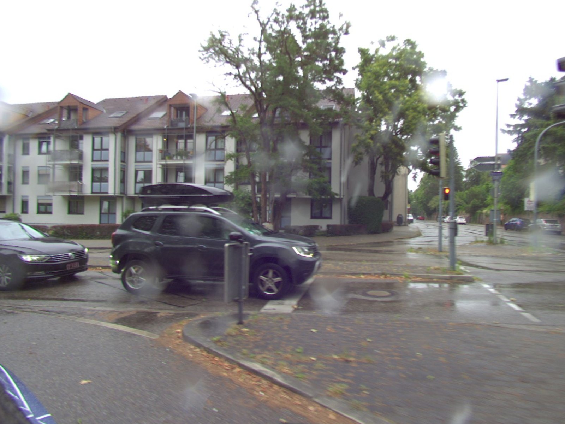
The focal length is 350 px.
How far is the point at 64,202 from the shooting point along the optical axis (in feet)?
108

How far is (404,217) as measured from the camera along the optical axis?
48.6 meters

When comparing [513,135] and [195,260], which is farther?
[513,135]

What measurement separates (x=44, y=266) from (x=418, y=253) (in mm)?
13134

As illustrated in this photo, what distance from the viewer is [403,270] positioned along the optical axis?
8.83 m

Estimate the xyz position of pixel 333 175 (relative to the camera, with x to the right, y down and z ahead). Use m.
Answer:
(3.95, -2.68, 26.80)

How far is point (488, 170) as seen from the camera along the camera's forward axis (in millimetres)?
19932

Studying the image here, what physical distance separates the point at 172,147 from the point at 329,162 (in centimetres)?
1419

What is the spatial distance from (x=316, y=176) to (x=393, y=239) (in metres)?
7.18

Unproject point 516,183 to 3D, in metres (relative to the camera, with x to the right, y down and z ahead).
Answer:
(31.24, -3.63, 45.86)

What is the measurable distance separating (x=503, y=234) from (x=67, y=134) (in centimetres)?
3437

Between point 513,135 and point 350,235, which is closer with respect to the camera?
point 350,235

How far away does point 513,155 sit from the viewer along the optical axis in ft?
154

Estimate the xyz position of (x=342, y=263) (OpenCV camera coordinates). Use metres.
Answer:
(1.79, 1.49, 10.52)

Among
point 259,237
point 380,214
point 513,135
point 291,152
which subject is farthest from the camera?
point 513,135

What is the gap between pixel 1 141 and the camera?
115 ft

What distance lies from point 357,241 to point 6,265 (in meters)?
18.7

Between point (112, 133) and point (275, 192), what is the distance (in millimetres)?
17103

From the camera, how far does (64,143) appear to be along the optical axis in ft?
108

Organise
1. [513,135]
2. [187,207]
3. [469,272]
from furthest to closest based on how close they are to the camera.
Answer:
[513,135]
[469,272]
[187,207]

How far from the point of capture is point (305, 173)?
2312cm

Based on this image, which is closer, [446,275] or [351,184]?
[446,275]

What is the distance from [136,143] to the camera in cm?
3126
